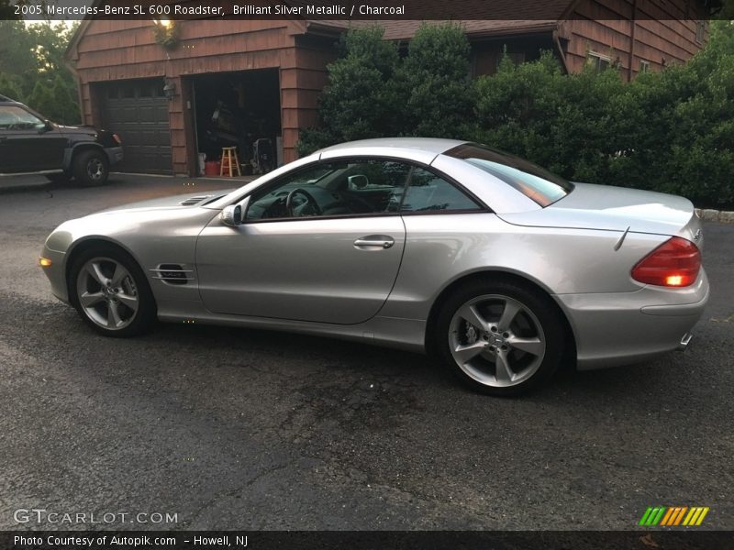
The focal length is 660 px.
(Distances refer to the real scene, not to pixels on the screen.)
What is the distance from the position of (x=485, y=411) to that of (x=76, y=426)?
2.15m

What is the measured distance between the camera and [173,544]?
2.49m

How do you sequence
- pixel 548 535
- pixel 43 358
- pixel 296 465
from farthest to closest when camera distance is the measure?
pixel 43 358 > pixel 296 465 > pixel 548 535

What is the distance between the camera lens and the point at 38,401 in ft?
12.2

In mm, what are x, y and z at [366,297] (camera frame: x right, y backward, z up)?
(-3, -3906, -133)

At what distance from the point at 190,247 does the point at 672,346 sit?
2.95m

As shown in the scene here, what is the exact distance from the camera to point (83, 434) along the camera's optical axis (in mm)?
3330

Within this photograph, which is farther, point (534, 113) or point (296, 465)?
point (534, 113)

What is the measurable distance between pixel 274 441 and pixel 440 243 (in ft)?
4.56

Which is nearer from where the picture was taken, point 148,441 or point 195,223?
point 148,441

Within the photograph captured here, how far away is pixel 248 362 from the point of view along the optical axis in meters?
4.30

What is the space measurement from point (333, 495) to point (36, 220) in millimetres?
9171

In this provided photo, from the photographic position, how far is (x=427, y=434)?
3.31 m

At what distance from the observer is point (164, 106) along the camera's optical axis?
1611 cm

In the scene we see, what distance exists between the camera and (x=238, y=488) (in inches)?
112

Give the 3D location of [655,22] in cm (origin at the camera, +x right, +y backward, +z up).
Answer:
(773, -1772, 677)

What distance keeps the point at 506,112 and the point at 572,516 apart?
8671 mm

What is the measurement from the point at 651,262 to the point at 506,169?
44.7 inches

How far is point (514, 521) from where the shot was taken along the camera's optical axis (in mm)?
2590

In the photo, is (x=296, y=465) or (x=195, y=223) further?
(x=195, y=223)

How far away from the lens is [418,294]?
376cm

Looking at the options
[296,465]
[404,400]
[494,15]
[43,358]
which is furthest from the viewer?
[494,15]

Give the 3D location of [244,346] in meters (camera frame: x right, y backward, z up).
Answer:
(-0.85, -4.60, -0.50)
